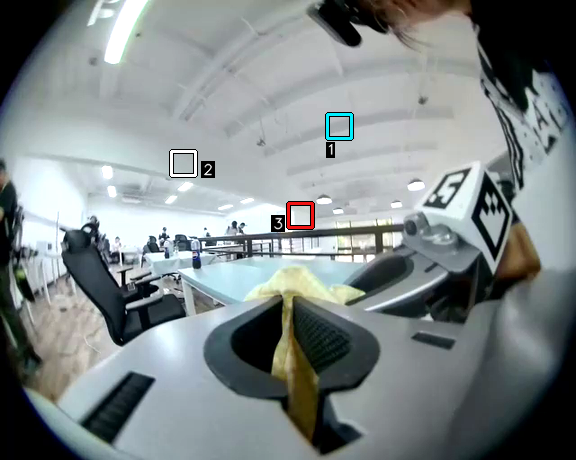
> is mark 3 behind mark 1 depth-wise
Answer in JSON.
{"result": true}
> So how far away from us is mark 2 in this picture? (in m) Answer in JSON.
{"result_m": 2.18}
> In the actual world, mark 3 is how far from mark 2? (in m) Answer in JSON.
{"result_m": 4.52}
